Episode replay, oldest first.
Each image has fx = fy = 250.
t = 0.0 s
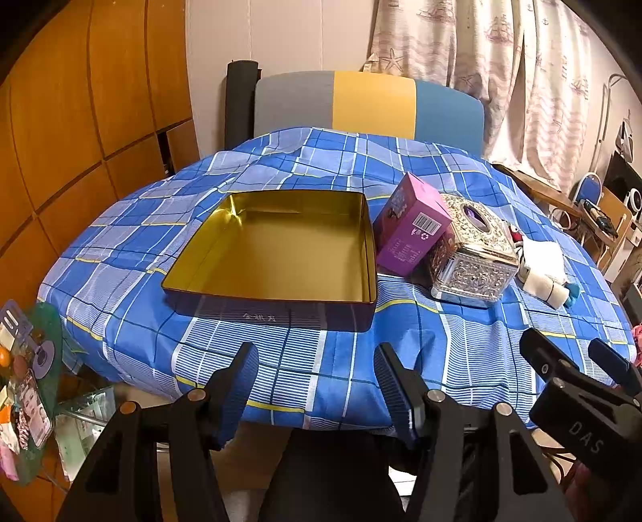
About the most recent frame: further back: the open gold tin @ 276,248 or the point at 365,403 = open gold tin @ 276,248
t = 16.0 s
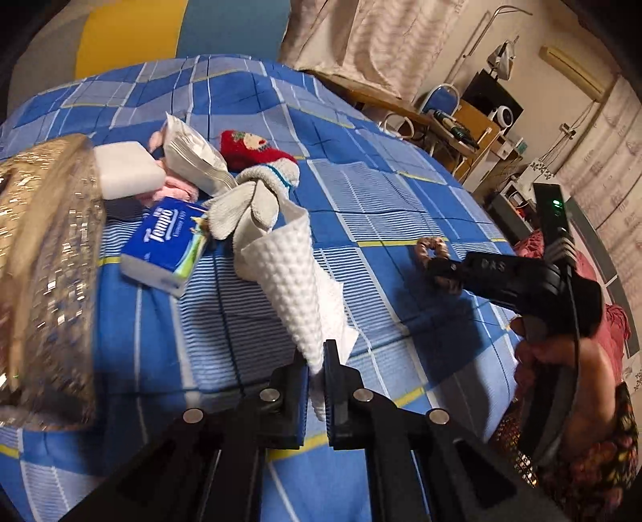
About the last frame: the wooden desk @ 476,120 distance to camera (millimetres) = 1334
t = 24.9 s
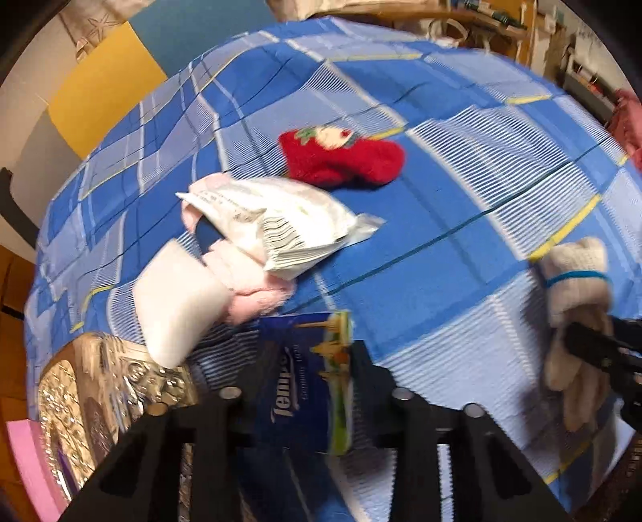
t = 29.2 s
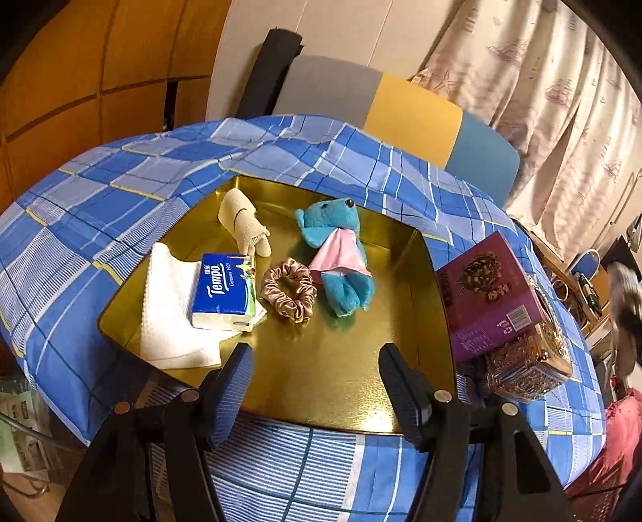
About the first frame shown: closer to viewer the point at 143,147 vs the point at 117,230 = point at 117,230
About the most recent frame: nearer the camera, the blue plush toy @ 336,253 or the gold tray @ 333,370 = gold tray
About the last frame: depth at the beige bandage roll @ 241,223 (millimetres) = 248
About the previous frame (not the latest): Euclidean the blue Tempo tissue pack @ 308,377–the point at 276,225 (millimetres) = 77
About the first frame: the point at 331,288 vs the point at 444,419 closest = point at 444,419
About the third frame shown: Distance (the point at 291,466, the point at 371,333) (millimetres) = 97
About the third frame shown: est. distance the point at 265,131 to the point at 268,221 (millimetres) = 176
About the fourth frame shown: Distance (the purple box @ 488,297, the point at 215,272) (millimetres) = 254
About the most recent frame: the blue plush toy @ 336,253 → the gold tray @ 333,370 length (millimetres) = 116
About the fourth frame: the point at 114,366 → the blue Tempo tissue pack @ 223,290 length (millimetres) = 123
